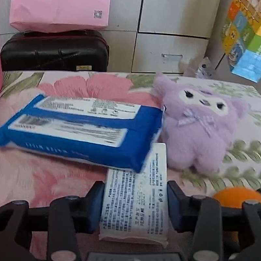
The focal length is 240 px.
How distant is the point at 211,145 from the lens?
0.184 meters

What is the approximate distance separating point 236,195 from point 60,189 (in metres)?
0.119

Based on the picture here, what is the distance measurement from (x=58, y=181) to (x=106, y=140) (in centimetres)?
5.0

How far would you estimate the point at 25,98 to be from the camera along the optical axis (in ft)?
0.790

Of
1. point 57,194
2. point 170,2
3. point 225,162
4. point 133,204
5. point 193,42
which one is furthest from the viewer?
point 193,42

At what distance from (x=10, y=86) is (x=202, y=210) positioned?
0.248m

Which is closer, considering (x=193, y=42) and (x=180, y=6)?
(x=180, y=6)

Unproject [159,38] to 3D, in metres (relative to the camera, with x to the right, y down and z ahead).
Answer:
(0.122, -0.384, 0.963)

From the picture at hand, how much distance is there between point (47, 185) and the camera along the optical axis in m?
0.167

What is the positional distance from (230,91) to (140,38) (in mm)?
700

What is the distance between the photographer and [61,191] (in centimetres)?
16.5

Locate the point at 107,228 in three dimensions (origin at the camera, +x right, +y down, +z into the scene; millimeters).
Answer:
(-12, 52, 122)

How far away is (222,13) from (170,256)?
1.077 metres

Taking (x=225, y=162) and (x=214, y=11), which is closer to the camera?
(x=225, y=162)

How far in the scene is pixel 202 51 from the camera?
3.466 ft

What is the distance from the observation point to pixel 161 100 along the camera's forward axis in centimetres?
24.9

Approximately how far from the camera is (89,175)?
18.0cm

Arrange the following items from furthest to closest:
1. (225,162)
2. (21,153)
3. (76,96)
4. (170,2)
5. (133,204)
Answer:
(170,2) → (76,96) → (225,162) → (21,153) → (133,204)

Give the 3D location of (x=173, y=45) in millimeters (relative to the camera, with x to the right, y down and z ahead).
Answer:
(186, -370, 1002)

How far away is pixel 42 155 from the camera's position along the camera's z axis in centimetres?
18.8

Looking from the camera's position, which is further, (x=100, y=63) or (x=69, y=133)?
(x=100, y=63)

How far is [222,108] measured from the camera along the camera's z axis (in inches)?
8.44

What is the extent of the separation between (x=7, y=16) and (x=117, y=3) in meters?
0.415
